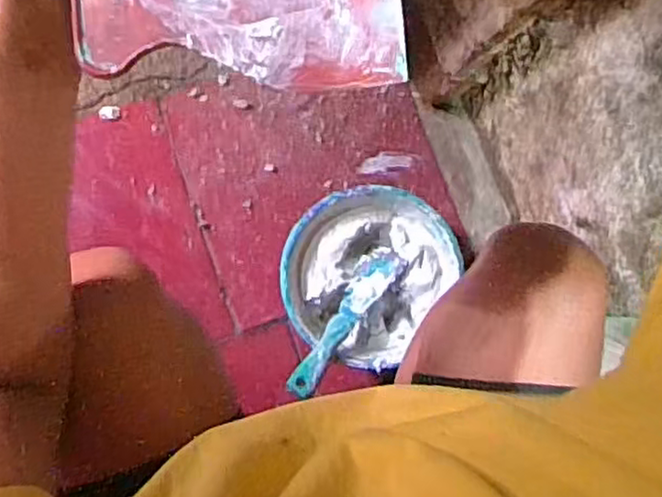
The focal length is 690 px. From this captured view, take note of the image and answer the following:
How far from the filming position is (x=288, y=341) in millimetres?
820

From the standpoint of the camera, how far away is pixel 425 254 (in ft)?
2.630

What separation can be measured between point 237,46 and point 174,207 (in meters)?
0.540

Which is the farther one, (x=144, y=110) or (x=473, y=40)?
(x=144, y=110)

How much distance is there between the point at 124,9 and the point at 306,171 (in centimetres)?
54.2

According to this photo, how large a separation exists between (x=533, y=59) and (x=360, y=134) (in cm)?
24.7

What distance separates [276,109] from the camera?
841 millimetres

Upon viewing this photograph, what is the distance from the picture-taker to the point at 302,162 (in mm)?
841

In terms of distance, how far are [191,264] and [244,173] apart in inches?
4.97

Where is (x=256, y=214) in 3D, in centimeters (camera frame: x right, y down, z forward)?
(-9.0, -4.1, 83.1)

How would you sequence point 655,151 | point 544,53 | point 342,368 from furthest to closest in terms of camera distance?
point 342,368, point 544,53, point 655,151

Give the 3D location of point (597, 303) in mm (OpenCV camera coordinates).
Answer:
(195, 40, 506)

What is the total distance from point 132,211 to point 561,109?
1.588 ft

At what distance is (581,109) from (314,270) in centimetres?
32.6

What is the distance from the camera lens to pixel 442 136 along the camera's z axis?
861 millimetres

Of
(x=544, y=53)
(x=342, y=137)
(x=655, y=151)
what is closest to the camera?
(x=655, y=151)

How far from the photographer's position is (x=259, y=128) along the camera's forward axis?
838mm

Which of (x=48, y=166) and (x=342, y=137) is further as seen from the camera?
(x=342, y=137)

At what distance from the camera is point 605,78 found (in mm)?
566

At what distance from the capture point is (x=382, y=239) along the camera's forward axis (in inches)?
32.05

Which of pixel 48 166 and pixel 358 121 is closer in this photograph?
pixel 48 166

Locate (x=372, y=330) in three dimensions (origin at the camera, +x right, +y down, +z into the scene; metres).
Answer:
(0.048, 0.095, 0.800)

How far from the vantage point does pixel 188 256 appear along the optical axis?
31.92 inches
